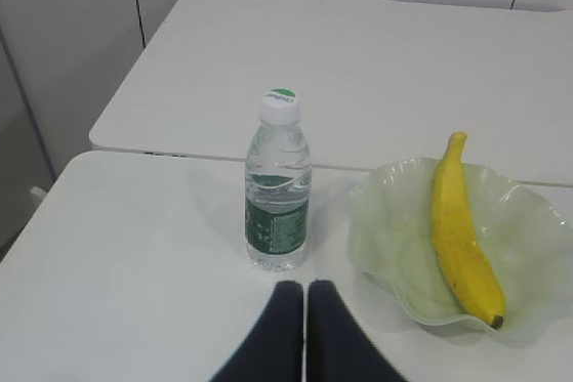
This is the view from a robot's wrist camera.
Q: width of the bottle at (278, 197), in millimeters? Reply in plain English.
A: The physical width of the bottle at (278, 197) comes out to 55 mm.
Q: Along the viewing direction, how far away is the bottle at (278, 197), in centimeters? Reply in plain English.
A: Seen from the camera, the bottle at (278, 197) lies at a depth of 41.7 cm.
